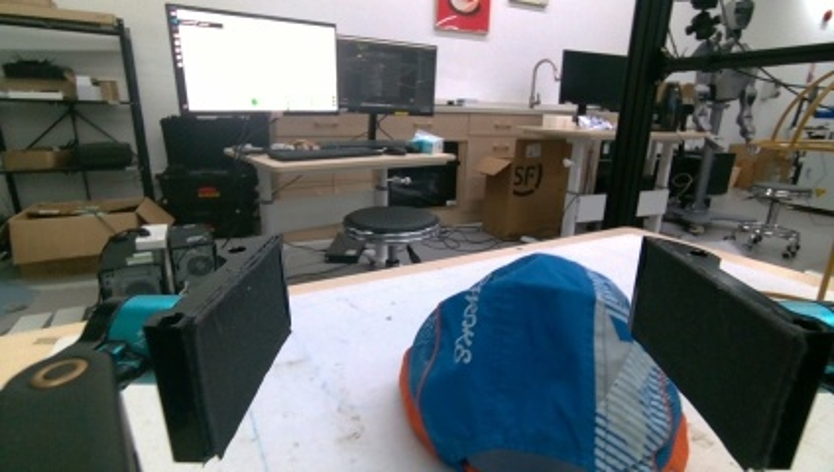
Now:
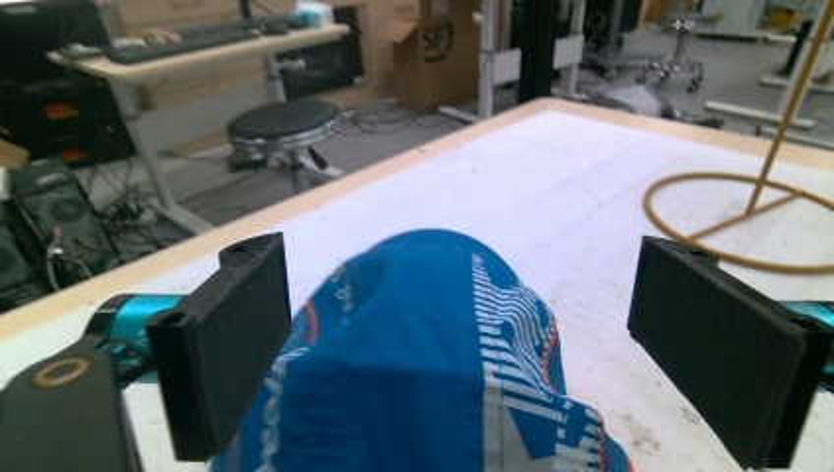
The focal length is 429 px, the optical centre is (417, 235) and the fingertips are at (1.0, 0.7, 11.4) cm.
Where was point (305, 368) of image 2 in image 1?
[495, 285]
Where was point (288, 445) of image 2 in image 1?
[482, 322]
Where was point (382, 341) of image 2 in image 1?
[538, 277]
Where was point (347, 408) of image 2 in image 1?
[518, 305]
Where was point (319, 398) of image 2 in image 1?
[503, 299]
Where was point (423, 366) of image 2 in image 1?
[562, 287]
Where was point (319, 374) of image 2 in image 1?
[504, 288]
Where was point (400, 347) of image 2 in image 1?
[548, 280]
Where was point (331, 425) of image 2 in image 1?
[508, 314]
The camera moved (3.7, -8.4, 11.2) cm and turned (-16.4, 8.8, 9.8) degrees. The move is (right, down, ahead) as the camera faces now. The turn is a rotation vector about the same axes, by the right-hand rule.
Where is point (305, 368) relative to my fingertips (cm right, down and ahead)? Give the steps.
In image 1: (495, 285)
Lens distortion: small
Corrected for the turn = (495, 285) rotated by (16.4, -8.8, -9.8) degrees = (425, 153)
Shift in y = 153 − 368 = -215 px
Pixels from centre = 153 − 235 = -82 px
Depth = (focal length × move down − pixels from centre × move ahead) ÷ shift = (429 × (-8.4) − (-82) × 11.2) ÷ (-215) = (-3603.6 − (-918.4)) ÷ (-215) = -2685.2 ÷ (-215) = 12.5 cm
Right of the camera = (x − centre x) × depth ÷ focal length = (305 − 417) × 12.5 ÷ 429 = -3.3 cm
Down from the camera = (y − centre y) × depth ÷ focal length = (368 − 235) × 12.5 ÷ 429 = 3.9 cm
From the fingertips = (right, down, depth) − fingertips = (-3.3, 3.9, 12.5) − (1.0, 0.7, 11.4) = (-4.3, 3.2, 1.1) cm
Between the fingers? no
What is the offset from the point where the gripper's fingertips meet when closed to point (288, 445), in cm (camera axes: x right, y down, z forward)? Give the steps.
In image 1: (482, 322)
Lens distortion: small
Corrected for the turn = (482, 322) rotated by (16.4, -8.8, -9.8) degrees = (418, 192)
Shift in y = 192 − 445 = -253 px
Pixels from centre = 192 − 235 = -43 px
Depth = (focal length × move down − pixels from centre × move ahead) ÷ shift = (429 × (-8.4) − (-43) × 11.2) ÷ (-253) = (-3603.6 − (-481.6)) ÷ (-253) = -3122 ÷ (-253) = 12.3 cm
Right of the camera = (x − centre x) × depth ÷ focal length = (288 − 417) × 12.3 ÷ 429 = -3.7 cm
Down from the camera = (y − centre y) × depth ÷ focal length = (445 − 235) × 12.3 ÷ 429 = 6.0 cm
From the fingertips = (right, down, depth) − fingertips = (-3.7, 6.0, 12.3) − (1.0, 0.7, 11.4) = (-4.7, 5.3, 0.9) cm
Between the fingers? no
